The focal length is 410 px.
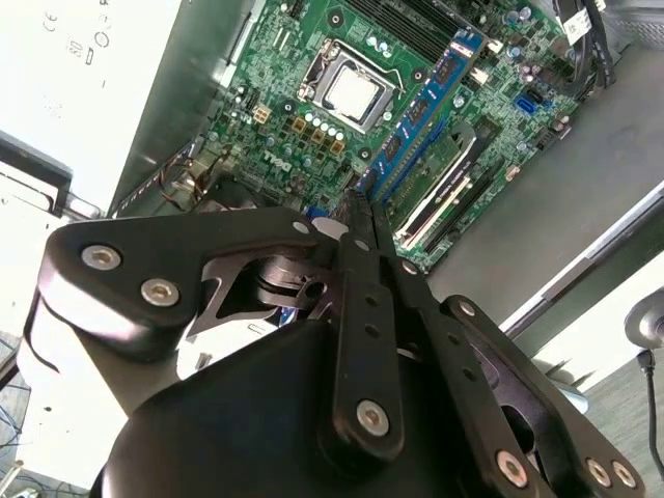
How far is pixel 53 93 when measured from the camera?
0.661ft

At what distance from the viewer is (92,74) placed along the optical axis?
0.20m

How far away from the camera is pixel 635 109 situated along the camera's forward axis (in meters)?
0.27

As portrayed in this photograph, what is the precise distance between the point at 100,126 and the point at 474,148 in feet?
0.74

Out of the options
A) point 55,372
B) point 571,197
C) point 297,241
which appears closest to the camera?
point 55,372

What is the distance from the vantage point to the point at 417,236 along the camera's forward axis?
37.7 centimetres

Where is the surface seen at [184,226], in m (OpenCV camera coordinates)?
(-0.034, -0.004, 0.095)

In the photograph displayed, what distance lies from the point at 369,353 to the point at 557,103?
0.32 meters

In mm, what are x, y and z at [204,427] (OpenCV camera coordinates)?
(-18, 27, 60)

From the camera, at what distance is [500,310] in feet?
0.87

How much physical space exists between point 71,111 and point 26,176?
0.145 ft

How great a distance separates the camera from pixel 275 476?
0.191ft

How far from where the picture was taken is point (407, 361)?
0.09 metres

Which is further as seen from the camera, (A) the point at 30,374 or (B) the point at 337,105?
(B) the point at 337,105

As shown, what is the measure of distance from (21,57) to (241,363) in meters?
0.21

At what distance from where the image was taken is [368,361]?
3.04 inches

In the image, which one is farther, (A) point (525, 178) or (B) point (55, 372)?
(A) point (525, 178)

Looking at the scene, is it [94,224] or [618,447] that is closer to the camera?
[94,224]

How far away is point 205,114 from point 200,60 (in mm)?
97

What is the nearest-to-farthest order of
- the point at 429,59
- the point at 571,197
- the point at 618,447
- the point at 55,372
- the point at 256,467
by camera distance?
the point at 256,467, the point at 55,372, the point at 571,197, the point at 429,59, the point at 618,447

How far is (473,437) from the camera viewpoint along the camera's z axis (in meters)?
0.07

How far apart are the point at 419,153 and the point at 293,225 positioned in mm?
249

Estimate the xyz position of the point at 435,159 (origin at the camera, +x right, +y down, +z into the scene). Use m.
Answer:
(0.078, -0.064, 0.306)
